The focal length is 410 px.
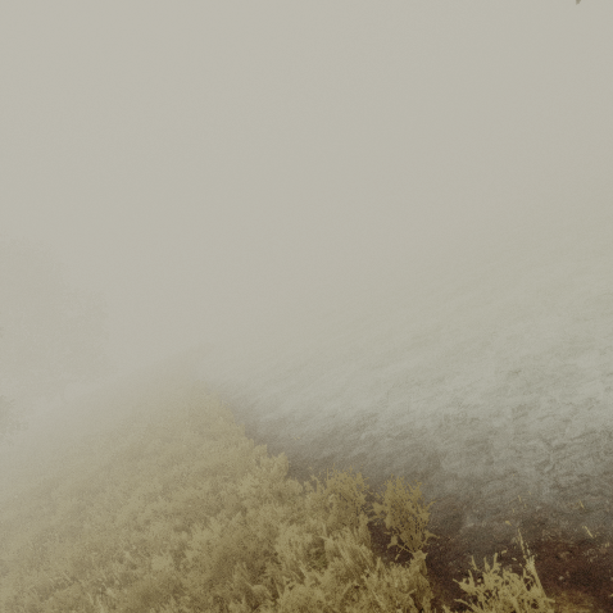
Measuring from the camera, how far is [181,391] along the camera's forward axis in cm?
1719

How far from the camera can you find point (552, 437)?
469 cm

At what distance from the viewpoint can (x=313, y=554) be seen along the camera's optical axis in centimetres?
435

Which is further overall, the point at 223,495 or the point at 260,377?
the point at 260,377

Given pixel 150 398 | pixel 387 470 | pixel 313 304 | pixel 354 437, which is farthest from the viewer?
pixel 313 304

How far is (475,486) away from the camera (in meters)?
4.42

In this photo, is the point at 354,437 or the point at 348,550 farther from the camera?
the point at 354,437

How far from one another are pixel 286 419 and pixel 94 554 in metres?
4.54

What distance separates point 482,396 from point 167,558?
204 inches

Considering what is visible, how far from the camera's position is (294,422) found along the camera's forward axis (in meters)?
9.10

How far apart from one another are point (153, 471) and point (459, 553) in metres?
6.98

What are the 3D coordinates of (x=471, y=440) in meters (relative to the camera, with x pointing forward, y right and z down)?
(5.37, 2.24, 1.83)

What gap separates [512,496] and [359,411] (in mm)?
4253

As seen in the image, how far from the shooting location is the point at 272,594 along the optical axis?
4.15m

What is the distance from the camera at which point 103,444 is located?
515 inches

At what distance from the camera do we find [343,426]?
772 cm

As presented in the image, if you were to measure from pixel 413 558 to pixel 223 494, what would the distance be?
349 centimetres

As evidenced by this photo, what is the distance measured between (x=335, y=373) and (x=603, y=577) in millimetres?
9089

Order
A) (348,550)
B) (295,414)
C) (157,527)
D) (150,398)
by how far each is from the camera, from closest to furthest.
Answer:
(348,550) < (157,527) < (295,414) < (150,398)

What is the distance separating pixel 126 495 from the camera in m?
7.71

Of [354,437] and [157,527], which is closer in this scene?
[157,527]
